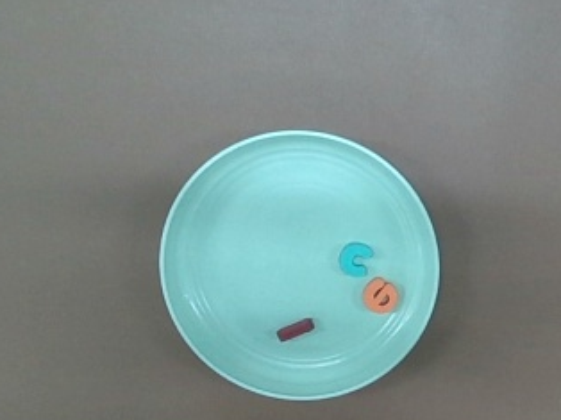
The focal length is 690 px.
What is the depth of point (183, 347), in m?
0.531
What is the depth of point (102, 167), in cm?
49.4
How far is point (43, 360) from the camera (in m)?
0.531
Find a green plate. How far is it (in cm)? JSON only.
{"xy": [258, 227], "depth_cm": 50.4}
